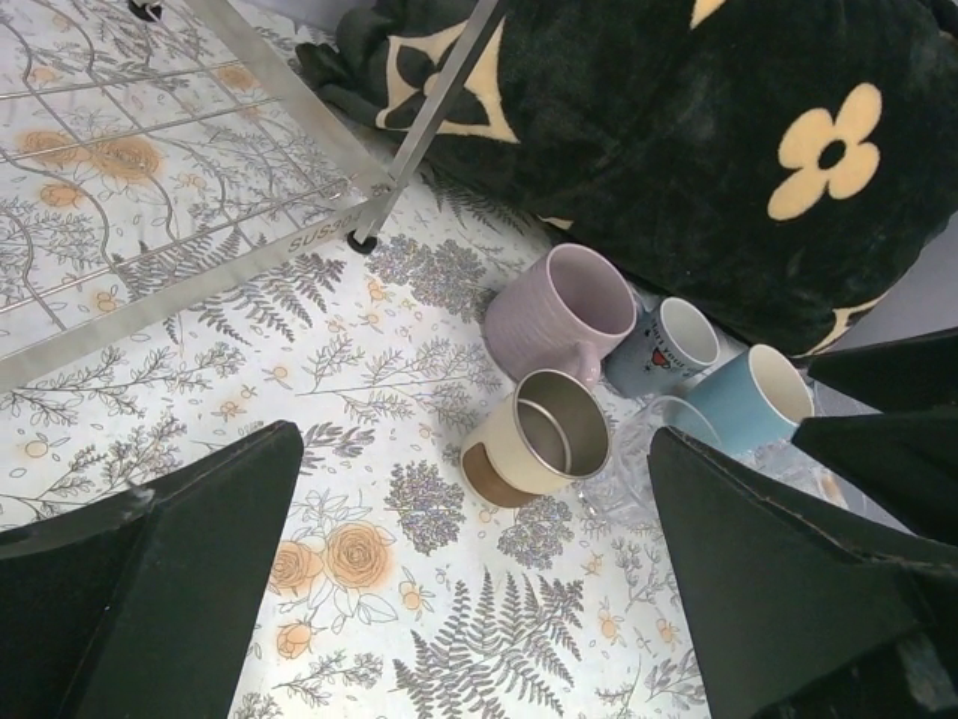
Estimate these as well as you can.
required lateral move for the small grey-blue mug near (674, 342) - right
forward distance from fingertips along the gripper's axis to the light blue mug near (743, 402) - 21 cm
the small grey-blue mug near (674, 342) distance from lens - 48 cm
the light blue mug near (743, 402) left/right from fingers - right: 23 cm
